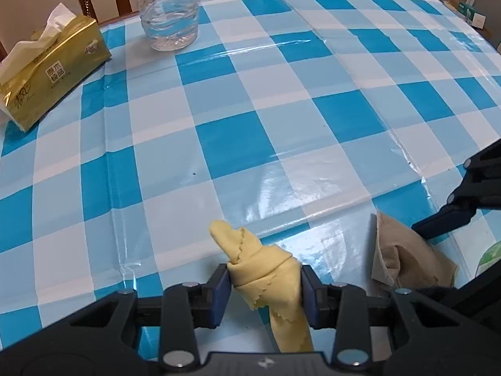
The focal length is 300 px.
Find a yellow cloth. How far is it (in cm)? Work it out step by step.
Position in the image: (265, 274)
Endpoints: (245, 298), (297, 260)
Size in the image = √((297 - 245)² + (298 - 260)²) = 64 px
Actual size ≈ 3.2 cm
Depth = focal length · actual size / size in the image = 300 · 3.2 / 64 = 15.0 cm
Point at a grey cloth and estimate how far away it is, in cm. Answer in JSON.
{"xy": [404, 261], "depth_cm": 17.1}
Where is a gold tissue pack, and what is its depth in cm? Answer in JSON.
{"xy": [42, 69], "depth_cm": 21.0}
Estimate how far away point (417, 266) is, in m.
0.166
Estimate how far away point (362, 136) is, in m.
0.248
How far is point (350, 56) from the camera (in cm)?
29.9
